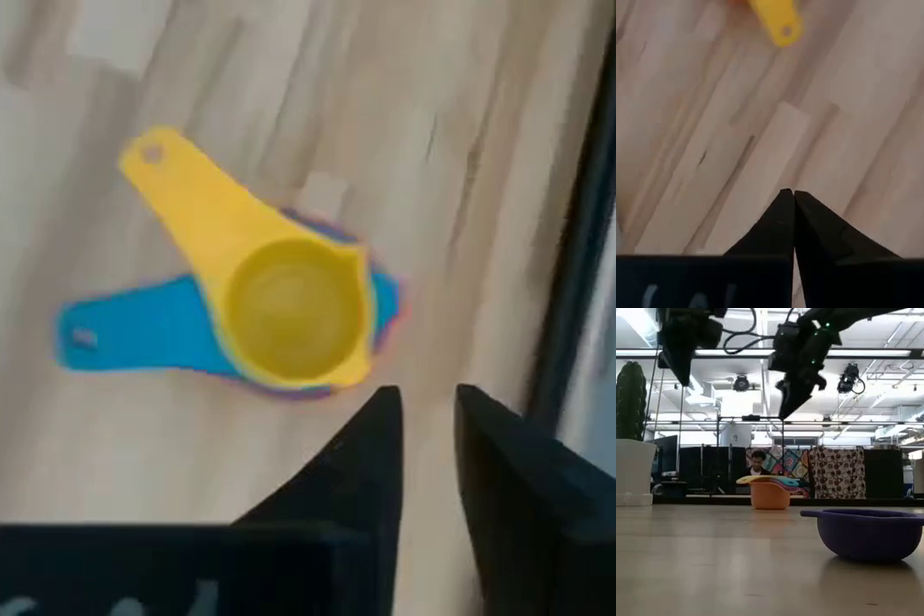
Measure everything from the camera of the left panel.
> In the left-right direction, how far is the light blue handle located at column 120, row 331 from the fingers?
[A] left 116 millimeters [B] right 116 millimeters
A
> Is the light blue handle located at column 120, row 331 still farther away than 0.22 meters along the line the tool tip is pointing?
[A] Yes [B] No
B
